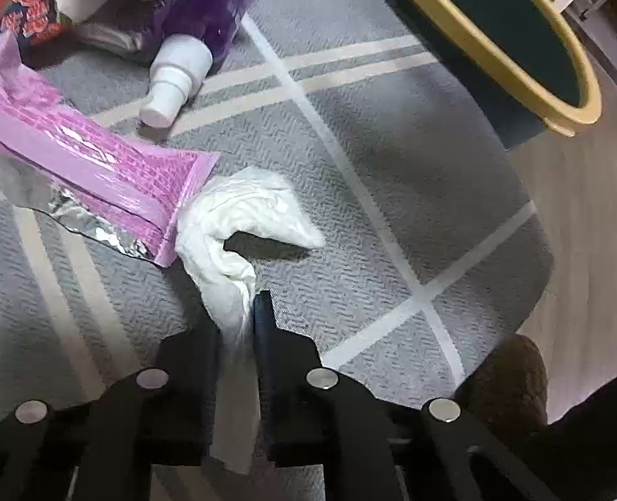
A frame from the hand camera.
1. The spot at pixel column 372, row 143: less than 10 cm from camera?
No.
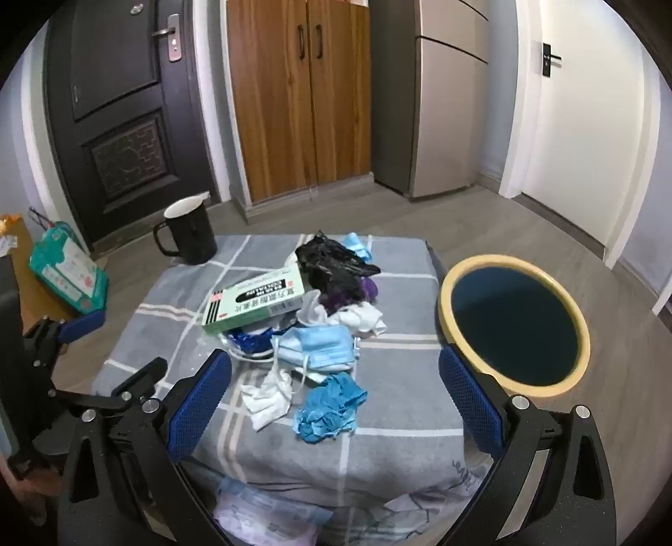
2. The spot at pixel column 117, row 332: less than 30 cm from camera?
No.
